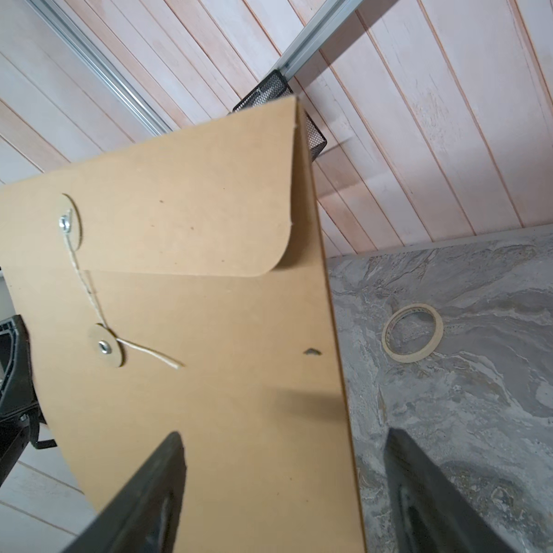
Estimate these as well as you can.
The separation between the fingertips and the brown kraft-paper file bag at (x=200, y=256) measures 6.4 centimeters.
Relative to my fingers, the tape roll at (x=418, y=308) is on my right.
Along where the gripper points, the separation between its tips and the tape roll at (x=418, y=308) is 35.1 centimeters.
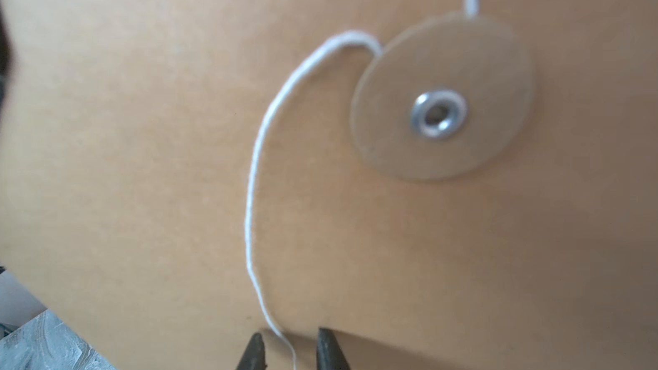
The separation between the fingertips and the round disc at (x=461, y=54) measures 9.1 centimeters.
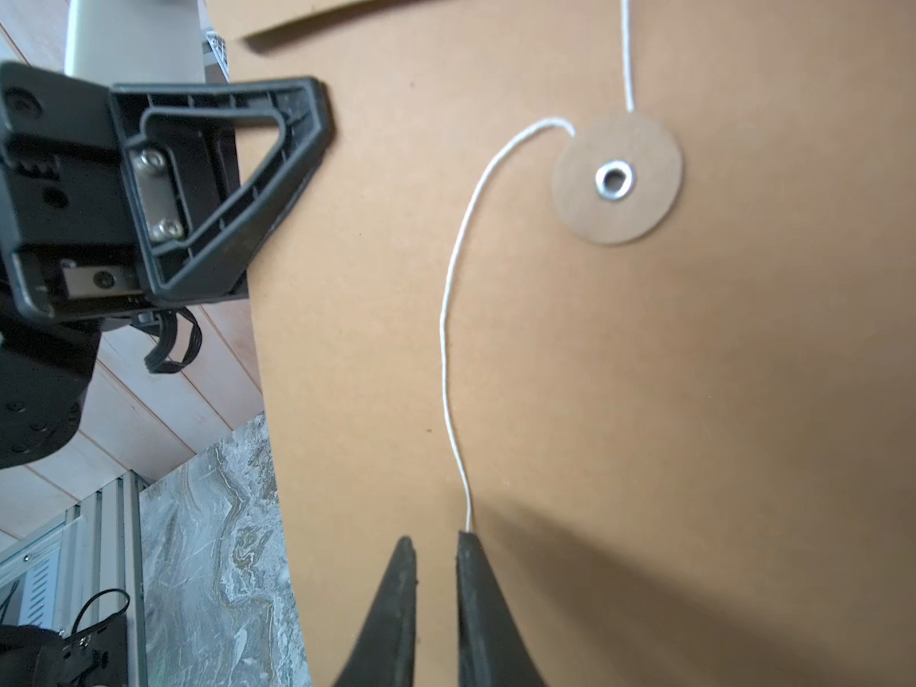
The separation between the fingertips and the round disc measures 8.5 centimeters.
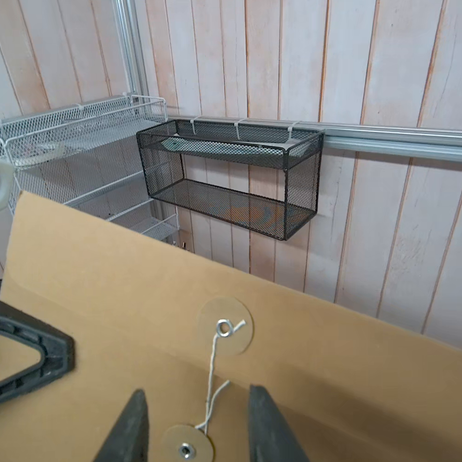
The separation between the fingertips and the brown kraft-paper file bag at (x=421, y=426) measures 8.0 centimeters.
